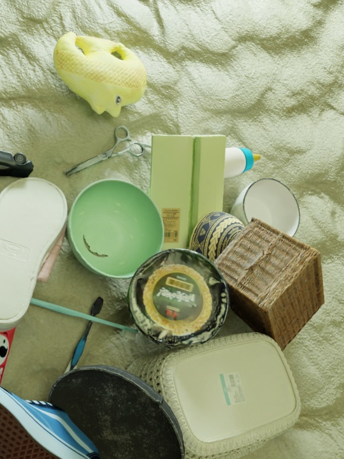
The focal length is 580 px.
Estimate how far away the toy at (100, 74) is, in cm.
95.3
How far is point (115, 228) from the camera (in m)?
0.845
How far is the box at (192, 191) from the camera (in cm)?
93.6
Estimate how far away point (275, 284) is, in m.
0.827
